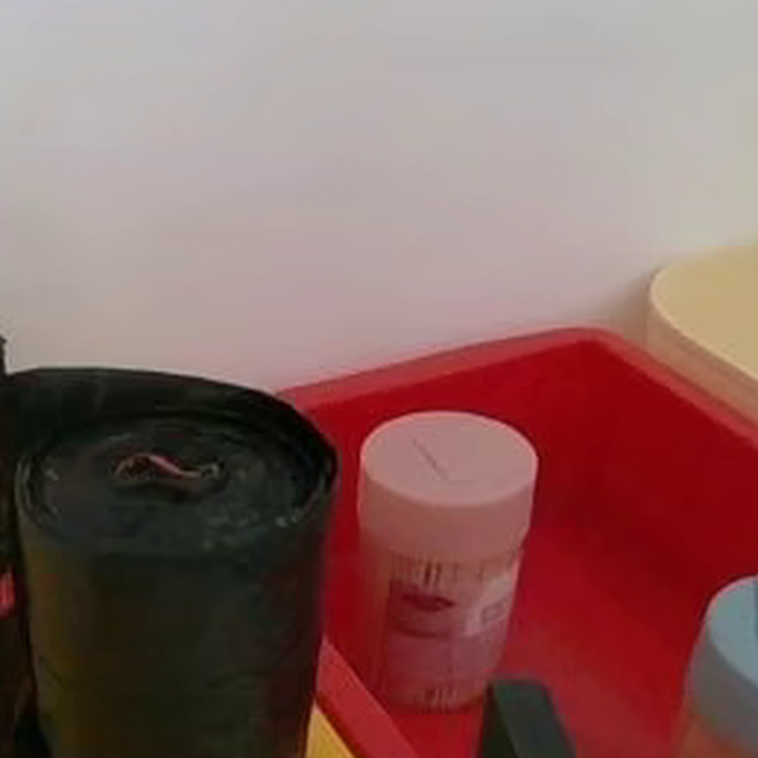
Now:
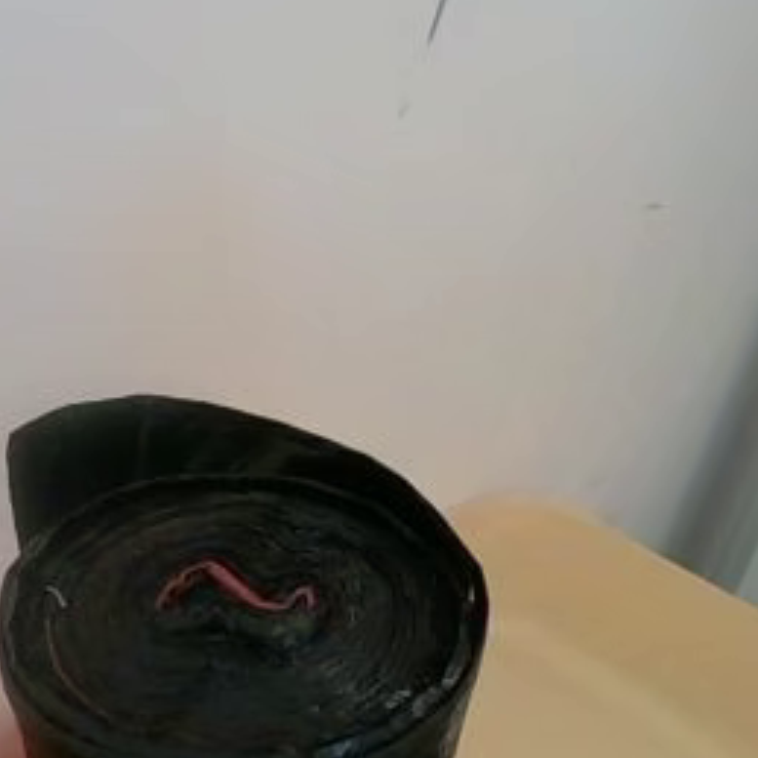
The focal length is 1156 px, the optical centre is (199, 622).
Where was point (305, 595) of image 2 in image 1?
moved
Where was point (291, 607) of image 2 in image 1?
moved
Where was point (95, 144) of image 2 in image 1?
out of view
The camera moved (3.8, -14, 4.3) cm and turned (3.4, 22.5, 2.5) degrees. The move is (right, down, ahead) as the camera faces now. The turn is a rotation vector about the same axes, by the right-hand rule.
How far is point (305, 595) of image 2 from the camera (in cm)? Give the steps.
In image 1: it moved, so can't triangulate
Estimated depth: about 13.4 cm
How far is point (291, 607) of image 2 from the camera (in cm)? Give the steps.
In image 1: it moved, so can't triangulate
Estimated depth: about 13.3 cm
